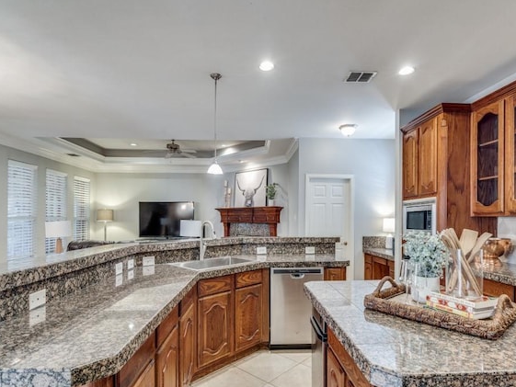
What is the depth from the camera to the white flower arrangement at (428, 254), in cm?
128.9
